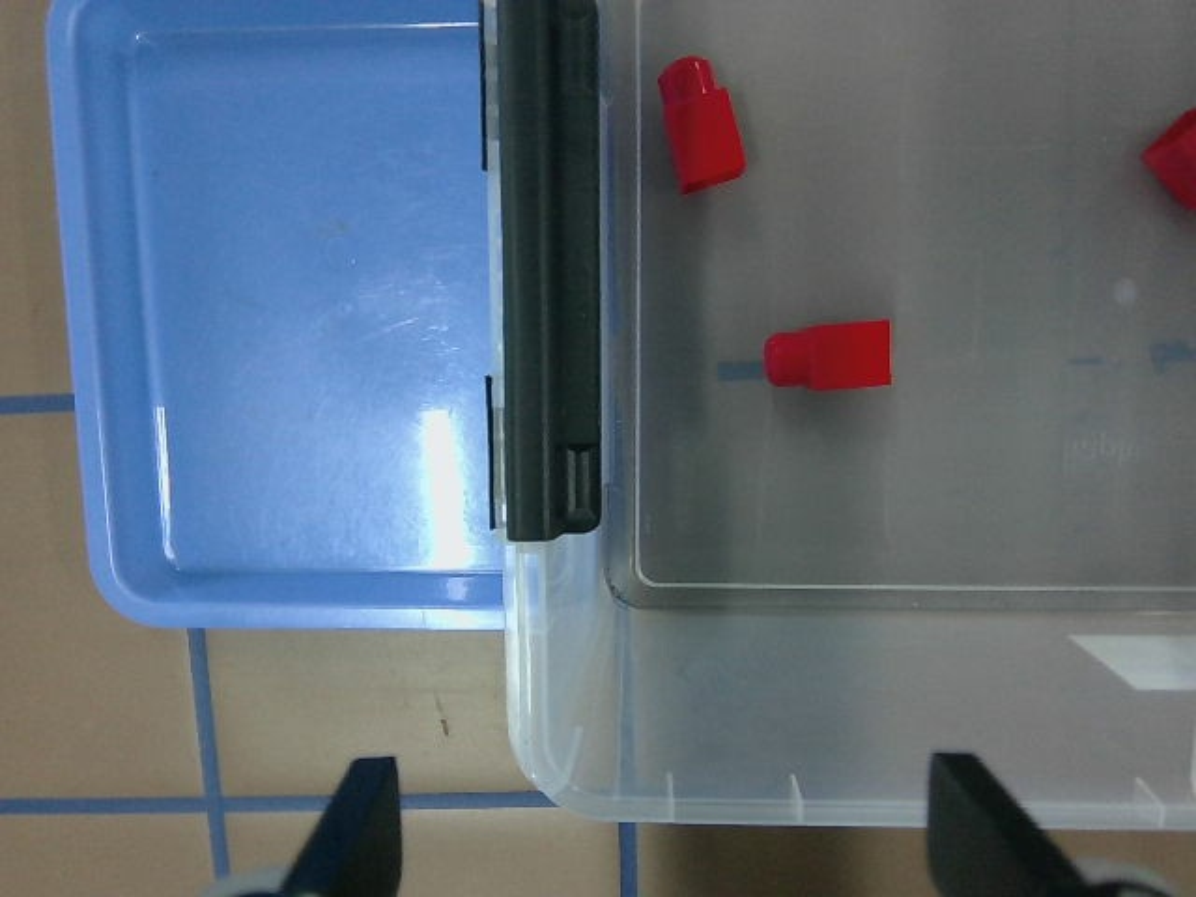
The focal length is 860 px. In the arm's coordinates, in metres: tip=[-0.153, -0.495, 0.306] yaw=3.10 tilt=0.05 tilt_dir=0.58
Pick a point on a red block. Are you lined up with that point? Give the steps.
Red block: at (699, 116)
Spot straight below the gripper: (649, 483)
Gap right in the picture ≈ 0.023 m
Gap up in the picture ≈ 0.180 m
Picture right, in the arm's axes = (cos(yaw), sin(yaw)) = (cos(3.10), sin(3.10)) = (-0.999, 0.042)
Picture up, in the arm's axes = (-sin(yaw), cos(yaw)) = (-0.042, -0.999)
Move = gap right * picture right + gap up * picture up = 0.023 * (-0.999, 0.042) + 0.180 * (-0.042, -0.999) = (-0.031, -0.179) m
Target = tip + move = (-0.153, -0.495) + (-0.031, -0.179) = (-0.184, -0.674) m
Length of the move = sqrt((-0.031)^2 + (-0.179)^2) = 0.182 m
Lined up (within 0.02 m)? 0.182 >= 0.02, so no
